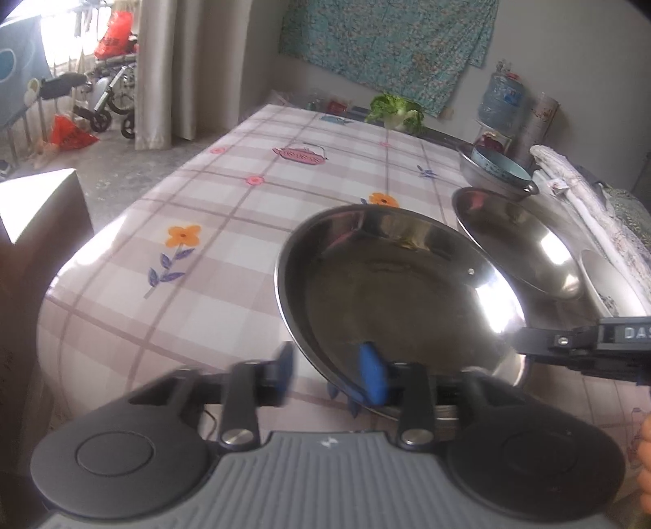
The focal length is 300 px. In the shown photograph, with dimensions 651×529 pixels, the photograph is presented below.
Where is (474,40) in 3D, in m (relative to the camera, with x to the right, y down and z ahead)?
(0.981, -1.590, 1.392)

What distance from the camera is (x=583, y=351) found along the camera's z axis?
0.431 ft

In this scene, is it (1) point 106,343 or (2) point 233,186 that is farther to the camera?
(2) point 233,186

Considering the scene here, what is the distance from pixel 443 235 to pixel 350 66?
2025 mm

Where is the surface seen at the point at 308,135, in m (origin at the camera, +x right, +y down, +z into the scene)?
(-0.032, -0.227, 0.449)

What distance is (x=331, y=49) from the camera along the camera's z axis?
5.309 feet

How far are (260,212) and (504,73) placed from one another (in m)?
2.108

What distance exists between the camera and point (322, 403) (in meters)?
0.159

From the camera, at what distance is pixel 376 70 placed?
1.695 m

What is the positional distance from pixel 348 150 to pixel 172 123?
1400 millimetres

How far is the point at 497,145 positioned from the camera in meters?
0.666

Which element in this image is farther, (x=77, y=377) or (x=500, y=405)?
(x=77, y=377)

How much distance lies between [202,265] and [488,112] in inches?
82.37

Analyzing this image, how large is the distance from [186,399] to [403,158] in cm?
47.2

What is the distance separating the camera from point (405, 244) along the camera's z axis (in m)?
0.227

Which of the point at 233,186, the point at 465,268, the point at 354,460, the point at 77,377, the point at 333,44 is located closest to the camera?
the point at 354,460

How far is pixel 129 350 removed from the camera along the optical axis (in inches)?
6.05

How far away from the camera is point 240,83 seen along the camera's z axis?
4.551 feet

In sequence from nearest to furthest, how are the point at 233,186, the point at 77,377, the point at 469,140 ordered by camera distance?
1. the point at 77,377
2. the point at 233,186
3. the point at 469,140

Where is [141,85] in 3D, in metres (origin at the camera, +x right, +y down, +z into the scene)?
(-0.904, -0.928, 1.044)

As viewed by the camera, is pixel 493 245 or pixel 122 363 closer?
pixel 122 363

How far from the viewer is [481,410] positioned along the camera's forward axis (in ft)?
0.214

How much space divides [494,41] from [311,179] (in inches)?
83.79
